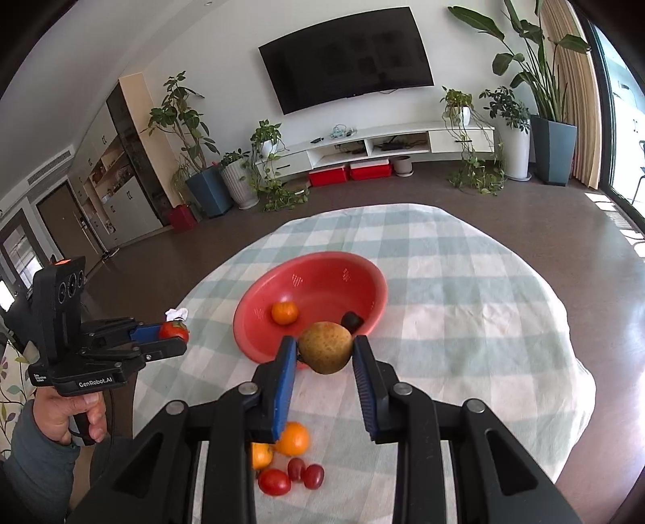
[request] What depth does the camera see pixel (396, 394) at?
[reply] Approximately 7.6 cm.
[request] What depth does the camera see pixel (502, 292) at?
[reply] Approximately 27.6 cm.
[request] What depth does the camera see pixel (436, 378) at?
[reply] Approximately 22.9 cm.
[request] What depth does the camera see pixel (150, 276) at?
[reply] Approximately 198.7 cm.
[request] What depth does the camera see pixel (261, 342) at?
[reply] Approximately 30.3 cm.
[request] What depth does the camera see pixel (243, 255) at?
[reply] Approximately 55.3 cm.
